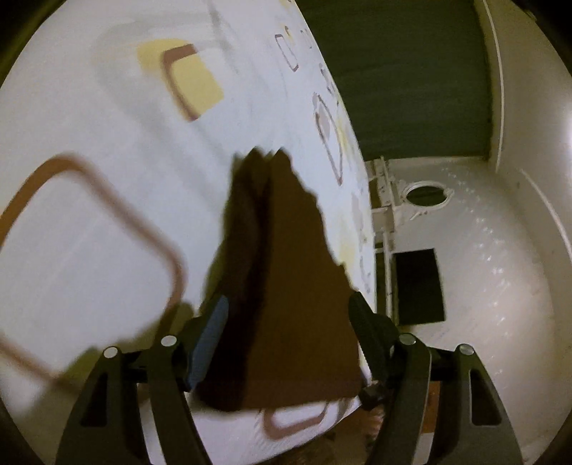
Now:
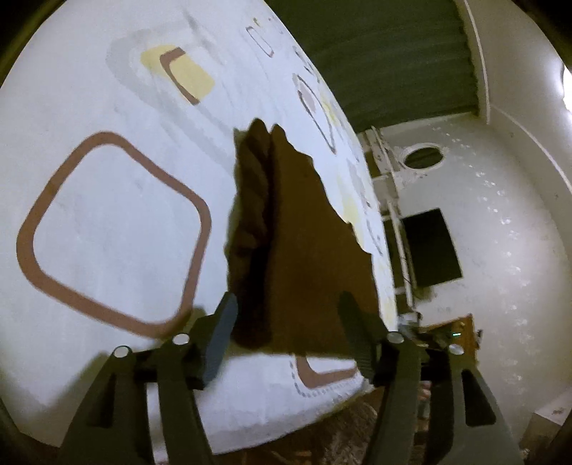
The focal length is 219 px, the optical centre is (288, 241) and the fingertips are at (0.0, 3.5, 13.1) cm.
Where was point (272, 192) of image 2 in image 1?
[264, 243]
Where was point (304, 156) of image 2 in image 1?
[309, 190]
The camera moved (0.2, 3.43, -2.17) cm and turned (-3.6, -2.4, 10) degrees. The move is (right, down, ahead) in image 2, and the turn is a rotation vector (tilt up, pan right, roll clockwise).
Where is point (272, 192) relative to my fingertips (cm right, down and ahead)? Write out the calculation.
Same point in image 1: (264, 243)
Lens distortion: small
With the camera's turn undone = (264, 243) rotated by (3.6, 2.4, -10) degrees = (273, 233)
Disparity in y = 233 - 192 = 41 px
Pixels from centre = 233 - 241 = -8 px
Depth = (focal length * move down - pixels from centre * move ahead) / disparity = (219 * 3.43 - (-8) * (-2.17)) / 41 = (751.17 - 17.36) / 41 = 733.81 / 41 = 17.9 cm
Right of the camera = (x - centre x) * depth / focal length = (272 - 288) * 17.9 / 219 = -1.3 cm
Down from the camera = (y - centre y) * depth / focal length = (192 - 241) * 17.9 / 219 = -4.0 cm
Offset = (right, down, depth) - fingertips = (-1.3, -4.0, 17.9) - (0.0, 3.5, 13.1) = (-1.3, -7.5, 4.8) cm
Between the fingers? no
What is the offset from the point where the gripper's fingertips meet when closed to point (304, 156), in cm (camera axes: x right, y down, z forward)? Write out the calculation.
Same point in image 1: (309, 190)
Lens distortion: too large to triangulate
Depth: about 28.2 cm
Right of the camera: about 2.2 cm
Down from the camera: about -11.5 cm
Offset = (right, down, depth) - fingertips = (2.2, -11.5, 28.2) - (0.0, 3.5, 13.1) = (2.2, -15.0, 15.1) cm
Between the fingers? no
